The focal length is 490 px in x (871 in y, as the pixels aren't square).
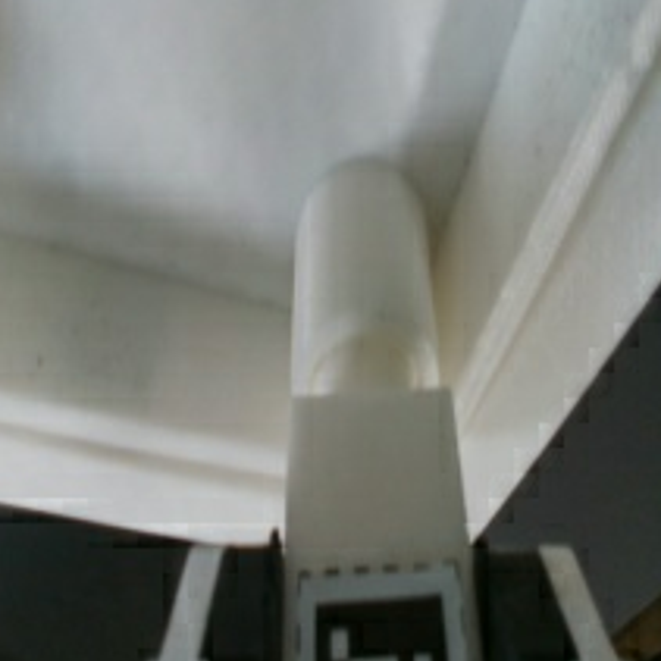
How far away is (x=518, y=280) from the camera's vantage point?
8.9cm

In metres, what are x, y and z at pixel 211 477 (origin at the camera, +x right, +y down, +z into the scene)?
(-0.029, 0.020, 0.122)

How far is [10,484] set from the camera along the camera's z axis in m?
0.122

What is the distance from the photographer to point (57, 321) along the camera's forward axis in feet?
0.369

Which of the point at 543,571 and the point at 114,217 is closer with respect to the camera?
the point at 543,571

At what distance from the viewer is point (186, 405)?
115mm

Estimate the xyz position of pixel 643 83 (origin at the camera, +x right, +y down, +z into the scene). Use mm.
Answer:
(45, -20, 70)

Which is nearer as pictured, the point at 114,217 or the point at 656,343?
the point at 114,217

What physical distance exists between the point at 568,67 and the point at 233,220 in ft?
0.237

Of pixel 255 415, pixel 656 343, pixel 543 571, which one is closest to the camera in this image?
pixel 543 571

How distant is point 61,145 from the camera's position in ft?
0.348

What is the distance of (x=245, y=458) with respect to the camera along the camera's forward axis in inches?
4.65

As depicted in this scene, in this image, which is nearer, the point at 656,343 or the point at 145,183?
the point at 145,183

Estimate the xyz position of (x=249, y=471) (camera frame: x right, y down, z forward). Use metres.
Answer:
(-0.020, 0.019, 0.120)

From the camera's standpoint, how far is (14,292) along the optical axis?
11.2 cm

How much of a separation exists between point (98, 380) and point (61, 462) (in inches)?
0.69

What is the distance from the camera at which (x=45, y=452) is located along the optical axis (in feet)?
0.379

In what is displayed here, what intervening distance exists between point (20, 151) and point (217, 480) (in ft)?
0.193

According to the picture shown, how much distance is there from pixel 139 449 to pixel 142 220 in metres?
0.030

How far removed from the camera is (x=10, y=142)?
106 millimetres

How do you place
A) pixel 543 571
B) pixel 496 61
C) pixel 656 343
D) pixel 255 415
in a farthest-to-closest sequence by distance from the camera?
pixel 656 343 > pixel 255 415 > pixel 496 61 > pixel 543 571

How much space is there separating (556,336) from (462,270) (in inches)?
0.82
